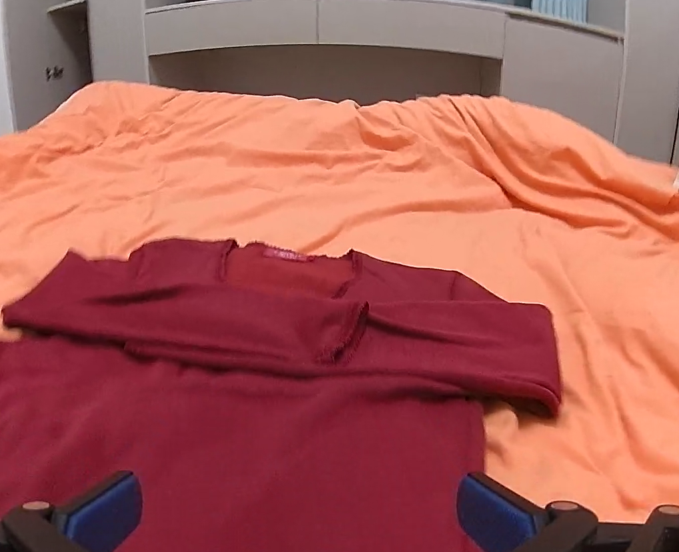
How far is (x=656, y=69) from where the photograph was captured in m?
1.539

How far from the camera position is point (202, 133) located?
112.4cm

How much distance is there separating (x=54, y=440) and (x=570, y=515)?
0.256 m

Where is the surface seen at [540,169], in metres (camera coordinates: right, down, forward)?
(0.368, -0.206, 0.850)

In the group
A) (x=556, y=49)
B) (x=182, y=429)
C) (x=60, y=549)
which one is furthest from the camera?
(x=556, y=49)

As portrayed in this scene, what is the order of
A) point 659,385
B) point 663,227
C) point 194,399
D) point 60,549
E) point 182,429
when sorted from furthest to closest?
point 663,227, point 659,385, point 194,399, point 182,429, point 60,549

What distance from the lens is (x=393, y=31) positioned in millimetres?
1694

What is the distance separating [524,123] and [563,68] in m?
1.034

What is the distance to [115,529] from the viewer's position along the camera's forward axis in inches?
3.79

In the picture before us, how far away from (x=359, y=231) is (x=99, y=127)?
905 millimetres

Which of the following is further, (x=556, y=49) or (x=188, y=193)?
(x=556, y=49)

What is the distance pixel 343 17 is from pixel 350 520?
185.0cm

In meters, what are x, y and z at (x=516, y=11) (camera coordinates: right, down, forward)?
(0.666, -1.012, 1.587)

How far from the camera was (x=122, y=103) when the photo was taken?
1267 millimetres

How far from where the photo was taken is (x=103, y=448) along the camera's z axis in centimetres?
23.7

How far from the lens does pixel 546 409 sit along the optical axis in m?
0.352

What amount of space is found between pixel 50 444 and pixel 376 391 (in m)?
0.210

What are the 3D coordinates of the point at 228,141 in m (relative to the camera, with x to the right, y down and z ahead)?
(-0.239, -0.304, 1.053)

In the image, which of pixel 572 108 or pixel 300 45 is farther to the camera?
pixel 300 45

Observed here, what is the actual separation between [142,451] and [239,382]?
0.359 feet

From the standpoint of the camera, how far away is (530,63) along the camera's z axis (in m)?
1.655

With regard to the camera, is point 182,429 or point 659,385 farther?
point 659,385

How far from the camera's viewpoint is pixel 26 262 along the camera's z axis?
0.556m
